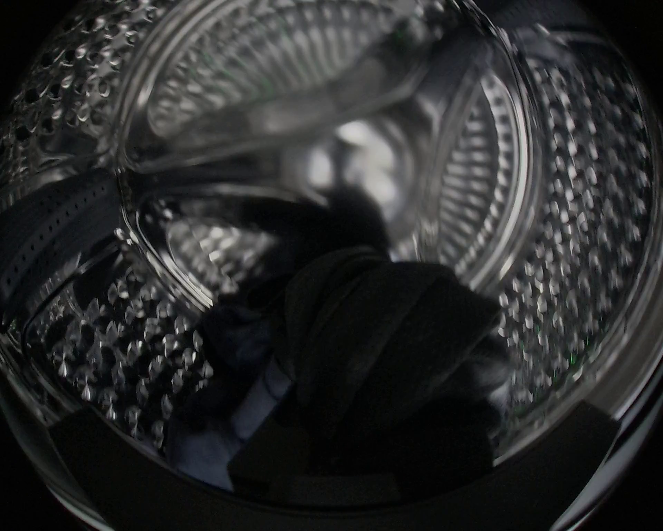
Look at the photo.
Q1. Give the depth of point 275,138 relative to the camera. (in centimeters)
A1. 11.0 cm.

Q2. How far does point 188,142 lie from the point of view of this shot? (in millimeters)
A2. 110 mm.

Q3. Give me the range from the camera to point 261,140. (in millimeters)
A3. 111 mm.

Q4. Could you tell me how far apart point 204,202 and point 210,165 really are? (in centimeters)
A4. 3.6 cm.

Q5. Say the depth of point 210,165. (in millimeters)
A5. 121 mm.

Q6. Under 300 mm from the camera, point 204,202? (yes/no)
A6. Yes.

